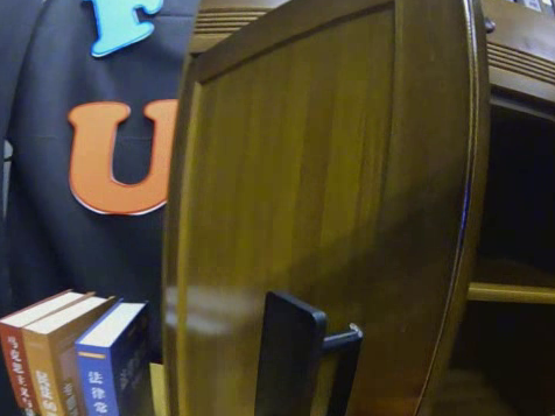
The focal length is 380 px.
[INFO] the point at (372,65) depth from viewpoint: 6.2 in
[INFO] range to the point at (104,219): 29.0 in
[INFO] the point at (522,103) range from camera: 11.9 in
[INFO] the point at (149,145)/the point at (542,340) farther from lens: the point at (149,145)
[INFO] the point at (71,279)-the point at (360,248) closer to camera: the point at (360,248)
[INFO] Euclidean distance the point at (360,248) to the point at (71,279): 30.6 in
